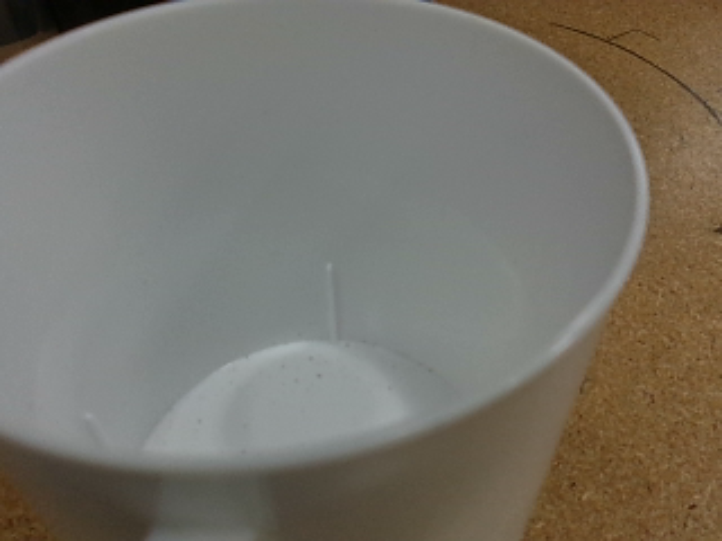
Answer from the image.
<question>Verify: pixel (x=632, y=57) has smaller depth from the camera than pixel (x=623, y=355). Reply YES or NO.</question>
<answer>NO</answer>
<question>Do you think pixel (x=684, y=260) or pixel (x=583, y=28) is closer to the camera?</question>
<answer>Pixel (x=684, y=260)</answer>
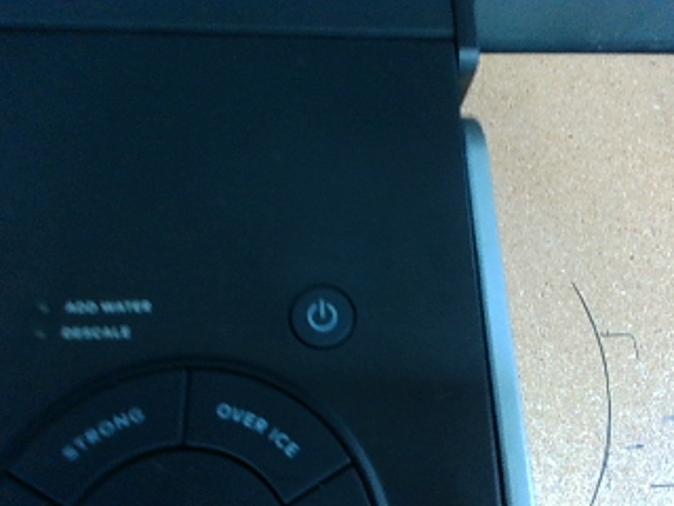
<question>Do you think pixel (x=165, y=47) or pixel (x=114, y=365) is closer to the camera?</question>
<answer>Pixel (x=114, y=365)</answer>
